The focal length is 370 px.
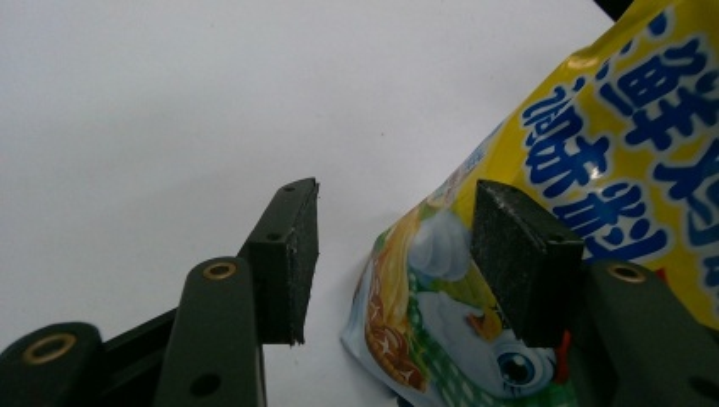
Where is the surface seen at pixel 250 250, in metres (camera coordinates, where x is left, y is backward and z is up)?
(0.022, -0.075, -0.009)

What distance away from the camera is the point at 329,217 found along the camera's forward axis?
0.665 ft

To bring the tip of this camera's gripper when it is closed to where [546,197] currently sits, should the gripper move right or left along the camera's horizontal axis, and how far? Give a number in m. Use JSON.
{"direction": "right", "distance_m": 0.036}

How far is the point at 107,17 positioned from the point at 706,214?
280 millimetres

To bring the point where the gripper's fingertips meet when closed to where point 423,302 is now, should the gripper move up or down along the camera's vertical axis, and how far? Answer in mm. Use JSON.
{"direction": "down", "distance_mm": 34}

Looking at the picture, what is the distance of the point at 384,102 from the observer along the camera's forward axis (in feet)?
0.862

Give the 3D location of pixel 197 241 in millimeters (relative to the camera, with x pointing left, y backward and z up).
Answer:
(75, -170, -18)

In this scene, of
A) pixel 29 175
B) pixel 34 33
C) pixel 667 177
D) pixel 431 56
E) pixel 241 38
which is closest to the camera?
pixel 667 177

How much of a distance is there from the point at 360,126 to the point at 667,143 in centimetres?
17.6

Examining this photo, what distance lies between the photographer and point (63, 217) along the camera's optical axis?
154 mm

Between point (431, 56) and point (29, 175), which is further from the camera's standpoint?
point (431, 56)

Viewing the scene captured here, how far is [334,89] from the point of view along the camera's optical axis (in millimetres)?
250

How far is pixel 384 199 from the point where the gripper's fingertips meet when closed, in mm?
111

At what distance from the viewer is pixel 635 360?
0.167ft

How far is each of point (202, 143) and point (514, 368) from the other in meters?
0.175

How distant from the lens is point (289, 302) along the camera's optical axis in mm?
77

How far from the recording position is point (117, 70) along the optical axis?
7.76 inches

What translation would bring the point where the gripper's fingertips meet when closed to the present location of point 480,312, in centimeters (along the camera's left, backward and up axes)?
(-2.8, -0.4, -3.2)

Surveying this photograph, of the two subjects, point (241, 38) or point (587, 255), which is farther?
point (241, 38)

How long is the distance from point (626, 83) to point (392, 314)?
0.105 meters

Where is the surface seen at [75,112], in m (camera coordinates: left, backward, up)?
(0.138, -0.178, 0.044)

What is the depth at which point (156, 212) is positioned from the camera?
6.67 inches

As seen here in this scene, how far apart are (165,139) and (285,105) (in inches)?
2.85

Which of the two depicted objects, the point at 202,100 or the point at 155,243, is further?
the point at 202,100

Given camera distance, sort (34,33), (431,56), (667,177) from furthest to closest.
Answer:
(431,56)
(34,33)
(667,177)

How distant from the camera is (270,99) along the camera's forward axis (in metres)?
0.226

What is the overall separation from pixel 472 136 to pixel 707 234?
0.209 meters
